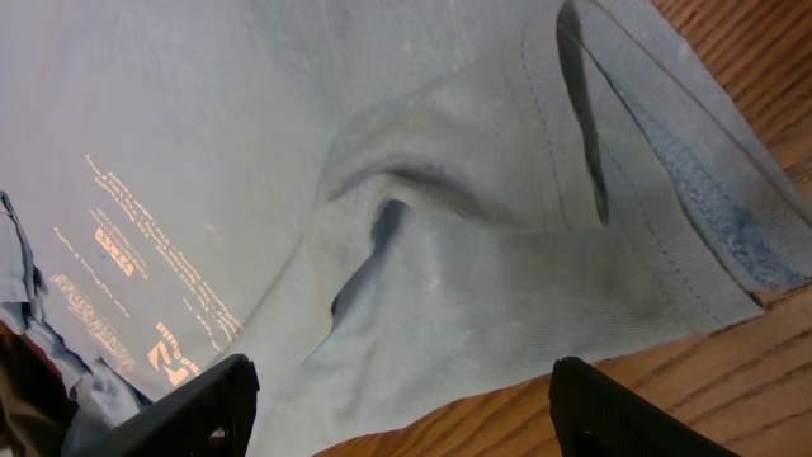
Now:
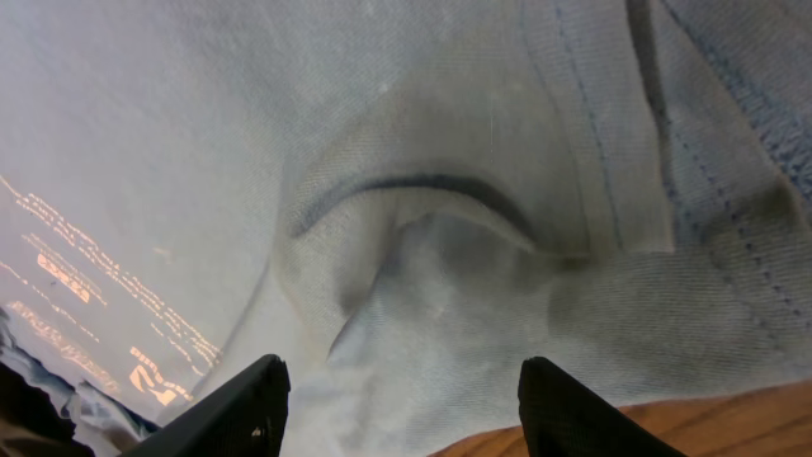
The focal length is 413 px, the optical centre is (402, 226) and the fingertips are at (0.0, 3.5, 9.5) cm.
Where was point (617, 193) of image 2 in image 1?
[560, 178]
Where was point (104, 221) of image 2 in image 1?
[167, 199]
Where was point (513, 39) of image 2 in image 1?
[497, 71]
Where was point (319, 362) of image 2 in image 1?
[328, 332]
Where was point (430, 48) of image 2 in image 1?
[445, 77]
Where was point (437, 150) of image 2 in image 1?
[442, 147]
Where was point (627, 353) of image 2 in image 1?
[574, 318]
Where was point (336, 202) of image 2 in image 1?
[365, 178]
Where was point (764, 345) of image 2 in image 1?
[664, 305]
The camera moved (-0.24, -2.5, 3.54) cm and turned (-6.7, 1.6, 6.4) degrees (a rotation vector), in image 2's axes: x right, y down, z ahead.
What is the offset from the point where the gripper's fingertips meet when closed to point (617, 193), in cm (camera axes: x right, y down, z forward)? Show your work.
Same point in image 1: (560, 178)
Lens distortion: small
With the camera's turn undone = (560, 178) rotated by (6.7, -1.6, -6.4) degrees = (541, 112)
Shift in y = 112 - 193 = -81 px
Pixels from centre = 112 - 226 = -114 px
Depth = (focal length * move down - pixels from centre * move ahead) / shift = (413 * (-2.5) - (-114) * 3.54) / (-81) = (-1032.5 - (-403.56)) / (-81) = -628.94 / (-81) = 7.8 cm
Right of the camera = (x - centre x) * depth / focal length = (617 - 402) * 7.8 / 413 = 4.1 cm
Down from the camera = (y - centre y) * depth / focal length = (193 - 226) * 7.8 / 413 = -0.6 cm
From the fingertips = (right, down, depth) - fingertips = (4.1, -0.6, 7.8) - (0.0, 3.5, 9.5) = (4.1, -4.1, -1.7) cm
Between the fingers? no
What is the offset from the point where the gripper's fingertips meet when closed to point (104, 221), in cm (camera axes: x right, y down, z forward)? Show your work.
Same point in image 1: (167, 199)
Lens distortion: small
With the camera's turn undone = (167, 199) rotated by (6.7, -1.6, -6.4) degrees = (144, 177)
Shift in y = 177 - 221 = -44 px
Pixels from centre = 177 - 226 = -49 px
Depth = (focal length * move down - pixels from centre * move ahead) / shift = (413 * (-2.5) - (-49) * 3.54) / (-44) = (-1032.5 - (-173.46)) / (-44) = -859.04 / (-44) = 19.5 cm
Right of the camera = (x - centre x) * depth / focal length = (104 - 402) * 19.5 / 413 = -14.1 cm
Down from the camera = (y - centre y) * depth / focal length = (221 - 226) * 19.5 / 413 = -0.2 cm
From the fingertips = (right, down, depth) - fingertips = (-14.1, -0.2, 19.5) - (0.0, 3.5, 9.5) = (-14.1, -3.7, 10.0) cm
Between the fingers? no
